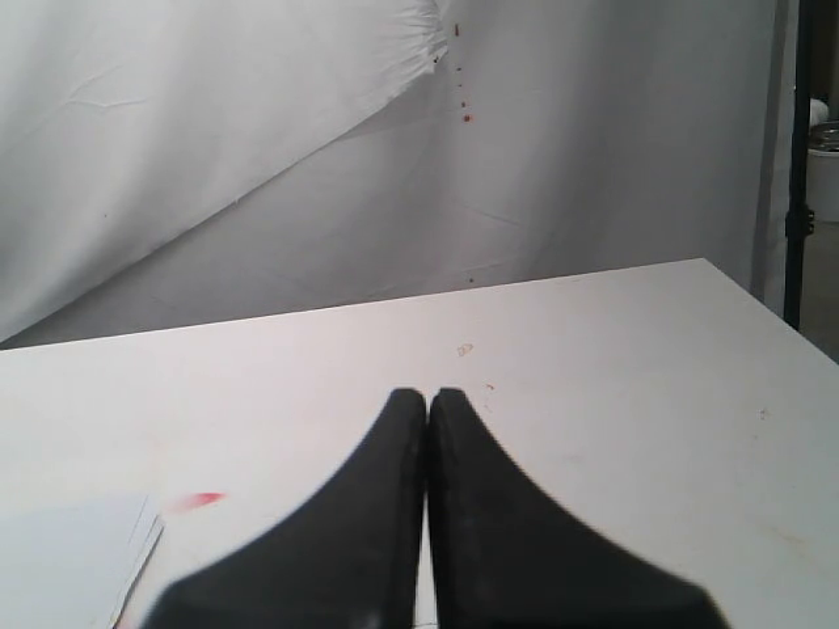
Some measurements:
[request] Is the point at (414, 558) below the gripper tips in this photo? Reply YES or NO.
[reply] YES
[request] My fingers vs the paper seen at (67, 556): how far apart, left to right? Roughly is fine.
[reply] left: 22 cm
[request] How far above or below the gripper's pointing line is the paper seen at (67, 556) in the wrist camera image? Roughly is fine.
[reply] down: 22 cm
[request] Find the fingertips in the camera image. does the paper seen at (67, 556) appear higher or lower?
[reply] lower
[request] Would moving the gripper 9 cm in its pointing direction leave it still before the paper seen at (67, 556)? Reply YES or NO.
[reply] YES
